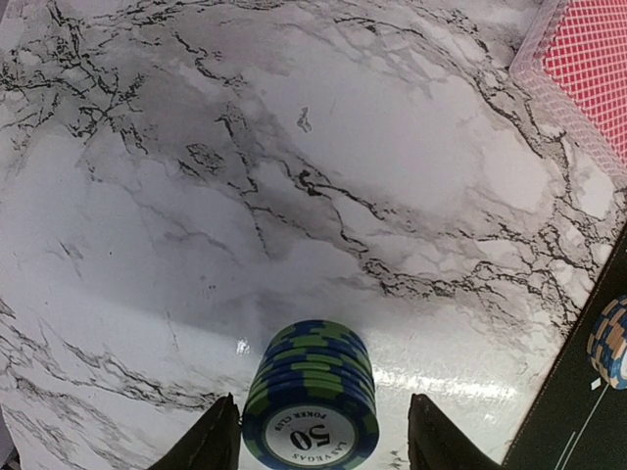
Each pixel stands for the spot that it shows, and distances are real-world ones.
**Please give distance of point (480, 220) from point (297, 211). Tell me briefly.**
Straight line: 6.4 cm.

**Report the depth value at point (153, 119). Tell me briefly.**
Roughly 10.1 cm.

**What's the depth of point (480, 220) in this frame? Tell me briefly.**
Point (480, 220) sits about 10.7 cm away.

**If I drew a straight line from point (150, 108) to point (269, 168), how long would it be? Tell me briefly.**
About 5.0 cm, straight-line.

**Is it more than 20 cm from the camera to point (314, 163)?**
No.

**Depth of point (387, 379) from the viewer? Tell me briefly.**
About 12.1 cm.

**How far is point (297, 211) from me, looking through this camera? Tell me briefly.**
I'd say 10.7 cm.

